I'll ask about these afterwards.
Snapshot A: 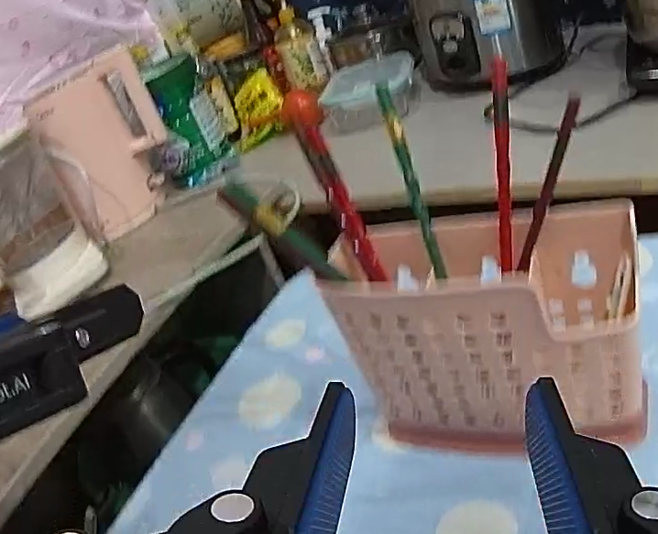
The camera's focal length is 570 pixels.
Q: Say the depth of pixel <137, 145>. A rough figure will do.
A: 0.79m
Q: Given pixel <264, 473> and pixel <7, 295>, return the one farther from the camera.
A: Pixel <7, 295>
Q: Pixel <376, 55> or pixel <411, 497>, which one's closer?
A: Pixel <411, 497>
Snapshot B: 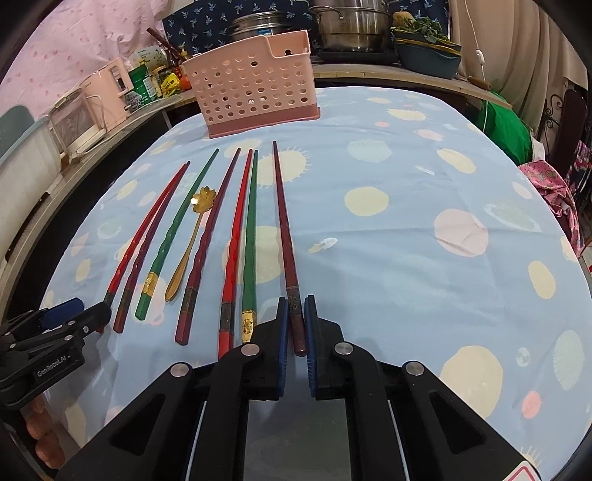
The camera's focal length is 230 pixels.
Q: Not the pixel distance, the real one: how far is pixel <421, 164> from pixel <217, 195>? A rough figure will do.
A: 0.21m
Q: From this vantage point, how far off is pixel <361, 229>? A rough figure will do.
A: 0.16m
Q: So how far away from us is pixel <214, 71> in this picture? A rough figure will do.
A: 0.24m
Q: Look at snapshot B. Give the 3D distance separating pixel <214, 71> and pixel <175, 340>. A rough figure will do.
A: 0.34m
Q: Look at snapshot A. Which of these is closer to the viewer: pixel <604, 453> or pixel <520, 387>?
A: Pixel <604, 453>
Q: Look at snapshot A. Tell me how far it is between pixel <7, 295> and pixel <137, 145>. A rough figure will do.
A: 0.29m
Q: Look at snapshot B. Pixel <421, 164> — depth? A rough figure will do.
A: 0.20m
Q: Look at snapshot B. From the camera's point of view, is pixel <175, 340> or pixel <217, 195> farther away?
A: Pixel <217, 195>
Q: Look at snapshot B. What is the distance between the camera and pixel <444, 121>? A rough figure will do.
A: 0.27m
